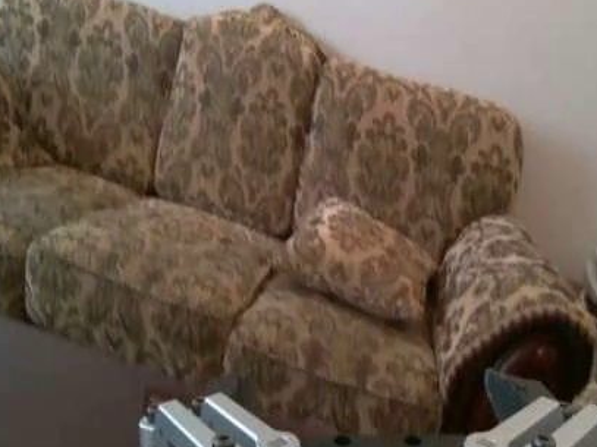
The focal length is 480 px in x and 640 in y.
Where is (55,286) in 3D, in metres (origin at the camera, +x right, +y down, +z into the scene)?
(-0.608, 0.119, 1.245)

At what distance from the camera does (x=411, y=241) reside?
1.63 metres

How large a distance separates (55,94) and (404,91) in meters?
1.30

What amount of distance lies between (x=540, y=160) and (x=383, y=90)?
0.71 m

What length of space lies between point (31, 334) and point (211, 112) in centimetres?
103.1

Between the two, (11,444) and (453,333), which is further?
(453,333)

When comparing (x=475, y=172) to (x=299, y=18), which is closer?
(x=475, y=172)

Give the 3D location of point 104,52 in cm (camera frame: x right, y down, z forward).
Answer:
(-72.1, -48.3, 184.4)

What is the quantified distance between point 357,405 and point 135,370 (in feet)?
1.69

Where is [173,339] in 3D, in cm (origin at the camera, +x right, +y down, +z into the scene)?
(-30.0, 21.1, 118.3)

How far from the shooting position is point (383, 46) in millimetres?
1912

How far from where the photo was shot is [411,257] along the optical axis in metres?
1.44

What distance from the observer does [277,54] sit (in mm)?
1733

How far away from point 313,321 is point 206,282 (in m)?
0.29

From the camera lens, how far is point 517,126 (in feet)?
5.19

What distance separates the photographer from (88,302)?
1224mm

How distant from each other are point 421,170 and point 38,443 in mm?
1282

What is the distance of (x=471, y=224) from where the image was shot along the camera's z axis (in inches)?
62.54

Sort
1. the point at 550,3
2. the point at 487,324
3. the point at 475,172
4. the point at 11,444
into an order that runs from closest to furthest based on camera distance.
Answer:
the point at 11,444, the point at 487,324, the point at 475,172, the point at 550,3

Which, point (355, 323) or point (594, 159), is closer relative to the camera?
point (355, 323)

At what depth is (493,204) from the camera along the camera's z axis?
1.59 m

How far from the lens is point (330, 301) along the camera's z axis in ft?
4.24

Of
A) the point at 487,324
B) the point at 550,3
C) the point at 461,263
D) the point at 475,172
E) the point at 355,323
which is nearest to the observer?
the point at 487,324
